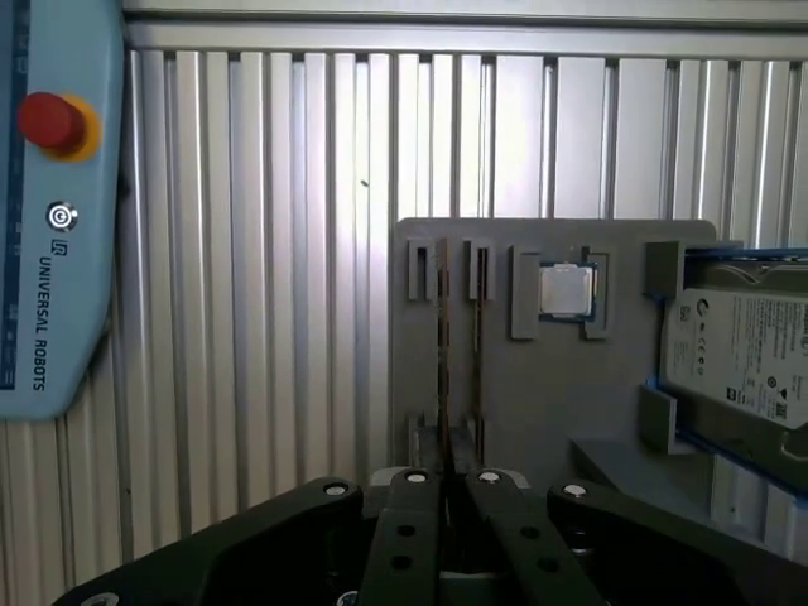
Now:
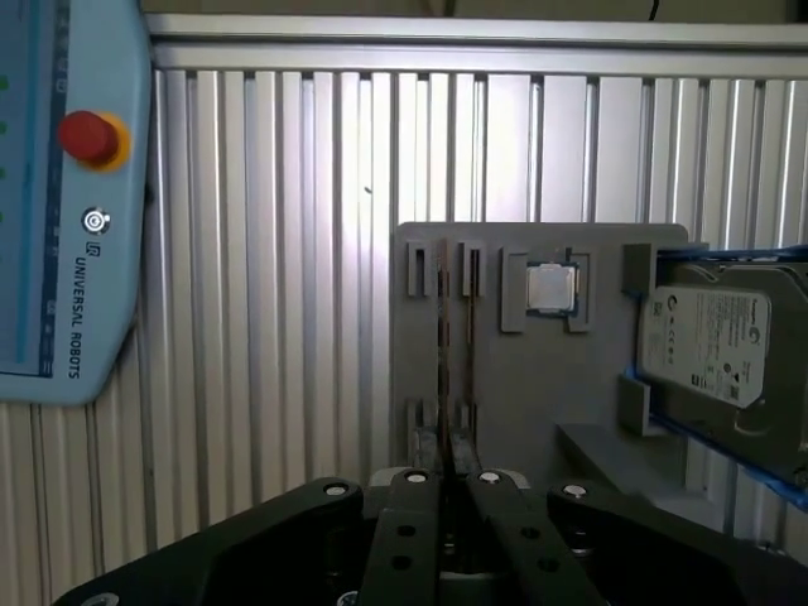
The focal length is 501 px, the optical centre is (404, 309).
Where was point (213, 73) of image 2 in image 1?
[195, 54]
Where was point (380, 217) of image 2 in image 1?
[378, 213]
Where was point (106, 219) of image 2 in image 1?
[73, 214]
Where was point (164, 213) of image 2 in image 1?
[141, 208]
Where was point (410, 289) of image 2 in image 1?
[411, 291]
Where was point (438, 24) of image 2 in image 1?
[440, 1]
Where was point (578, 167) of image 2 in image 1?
[595, 157]
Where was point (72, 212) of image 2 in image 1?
[36, 207]
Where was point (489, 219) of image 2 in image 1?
[497, 214]
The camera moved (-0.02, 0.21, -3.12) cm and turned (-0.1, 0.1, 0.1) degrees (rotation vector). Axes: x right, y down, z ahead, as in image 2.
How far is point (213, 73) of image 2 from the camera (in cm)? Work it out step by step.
In image 1: (195, 54)
Lens distortion: small
Corrected for the turn = (195, 54) rotated by (0.1, -0.1, -0.1) degrees = (193, 53)
Disparity in x = 193 - 213 = -20 px
Pixels from centre = 193 - 404 = -211 px
Depth = (focal length · move right - pixels from centre · move ahead) / disparity = (501 · (-0.02) - (-211) · (-3.12)) / (-20) = (-10.02 - 658.32) / (-20) = -668.34 / (-20) = 33.4 cm
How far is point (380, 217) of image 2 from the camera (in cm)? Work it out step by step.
In image 1: (378, 213)
Lens distortion: small
Corrected for the turn = (378, 213) rotated by (0.1, -0.1, -0.1) degrees = (377, 212)
Disparity in y = 212 - 217 = -5 px, too small to triangulate
Depth ≈ 35.0 cm
